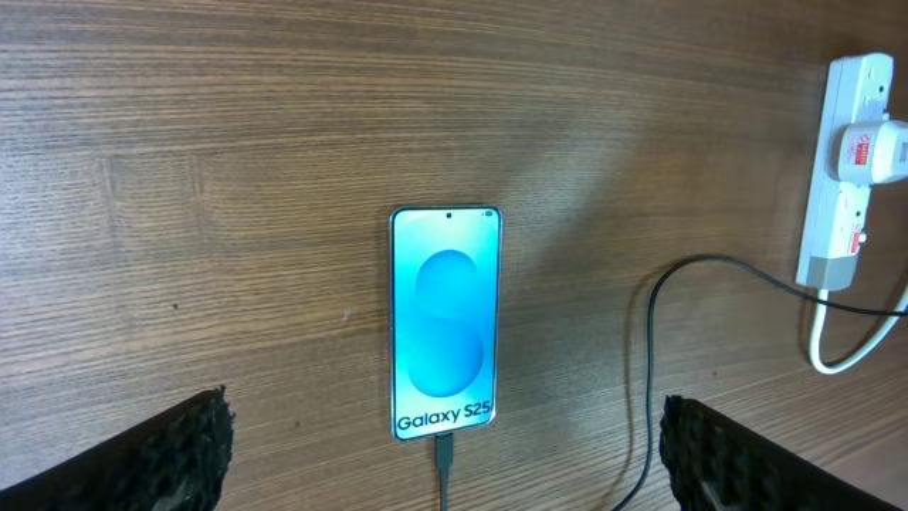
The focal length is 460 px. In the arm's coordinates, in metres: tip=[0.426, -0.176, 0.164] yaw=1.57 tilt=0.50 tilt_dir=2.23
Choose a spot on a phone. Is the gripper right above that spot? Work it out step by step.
Phone: pixel (446, 239)
Going straight down, the gripper lands at: (326, 270)
Error right in the picture ≈ 0.068 m
Error up in the picture ≈ 0.016 m
Picture right, in the arm's axes = (cos(yaw), sin(yaw)) = (cos(1.57), sin(1.57)) = (0.001, 1.000)
Picture up, in the arm's axes = (-sin(yaw), cos(yaw)) = (-1.000, 0.001)
Move = error right × picture right + error up × picture up = 0.068 × (0.001, 1.000) + 0.016 × (-1.000, 0.001) = (-0.016, 0.068) m
New position = tip + move = (0.426, -0.176) + (-0.016, 0.068) = (0.410, -0.108) m
Length of the move = √((-0.016)² + 0.068²) = 0.070 m
Lined up (within 0.02 m)? 0.070 ≥ 0.02, so no
